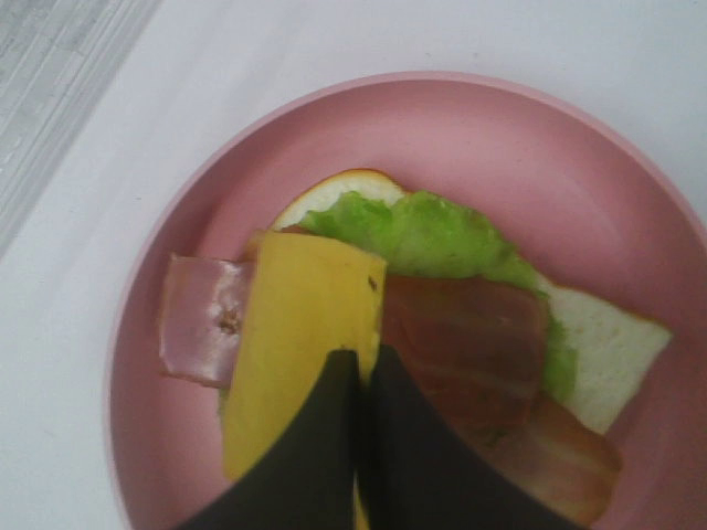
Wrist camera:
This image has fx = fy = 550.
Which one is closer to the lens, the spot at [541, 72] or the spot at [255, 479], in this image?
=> Looking at the spot at [541, 72] and the spot at [255, 479], the camera sits closer to the spot at [255, 479].
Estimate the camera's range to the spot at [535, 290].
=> The spot at [535, 290] has a depth from the camera of 175 millimetres.
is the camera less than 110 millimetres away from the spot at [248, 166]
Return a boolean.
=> False
